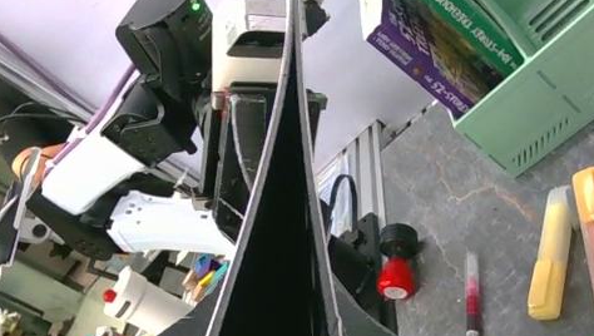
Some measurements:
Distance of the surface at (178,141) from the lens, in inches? 18.2
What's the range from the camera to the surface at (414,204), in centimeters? 64.7
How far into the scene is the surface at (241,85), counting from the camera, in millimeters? 354
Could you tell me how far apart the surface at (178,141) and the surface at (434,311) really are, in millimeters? 287
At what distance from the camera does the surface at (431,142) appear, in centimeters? 69.6
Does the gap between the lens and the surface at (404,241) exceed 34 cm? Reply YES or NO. YES
